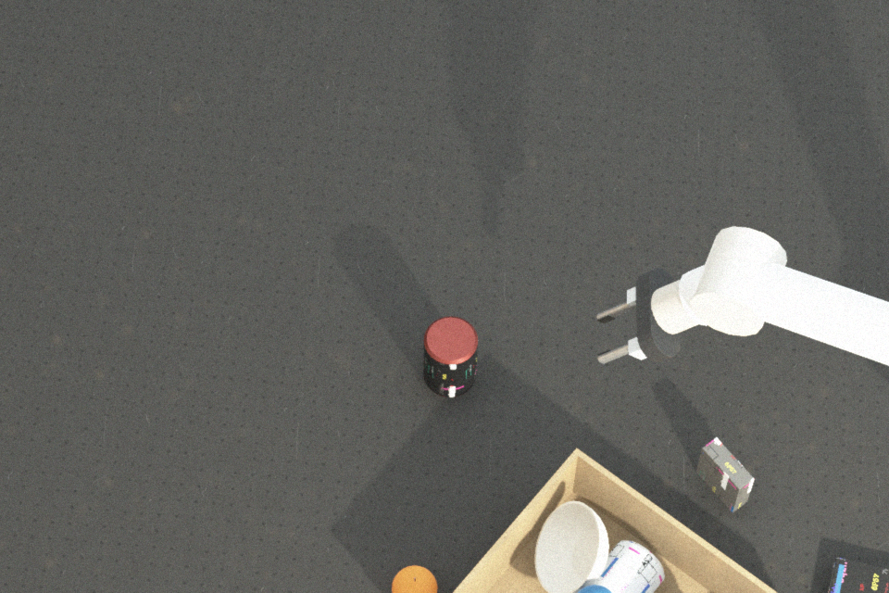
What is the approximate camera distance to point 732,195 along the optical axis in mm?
3602

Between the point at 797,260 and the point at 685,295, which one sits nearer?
the point at 685,295

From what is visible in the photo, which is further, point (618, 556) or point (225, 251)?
point (225, 251)

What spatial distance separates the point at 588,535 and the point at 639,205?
1.836 feet

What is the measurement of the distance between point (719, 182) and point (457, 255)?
0.404 metres

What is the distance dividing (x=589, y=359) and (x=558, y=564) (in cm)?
33.2

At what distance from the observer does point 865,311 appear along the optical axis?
3050 millimetres

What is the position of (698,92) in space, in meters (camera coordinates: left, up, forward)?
(-0.380, 0.306, 3.686)

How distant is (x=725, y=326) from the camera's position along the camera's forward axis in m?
3.164

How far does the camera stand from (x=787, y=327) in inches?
122.64

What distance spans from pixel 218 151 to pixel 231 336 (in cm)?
30.8

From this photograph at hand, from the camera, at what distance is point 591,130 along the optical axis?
365.2 centimetres

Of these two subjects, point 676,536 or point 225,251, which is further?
point 225,251

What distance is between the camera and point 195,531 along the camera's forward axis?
131.47 inches

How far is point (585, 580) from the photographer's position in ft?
10.466

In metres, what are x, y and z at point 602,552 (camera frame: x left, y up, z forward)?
(-0.205, -0.332, 3.194)

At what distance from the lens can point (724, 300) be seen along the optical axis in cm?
310.9
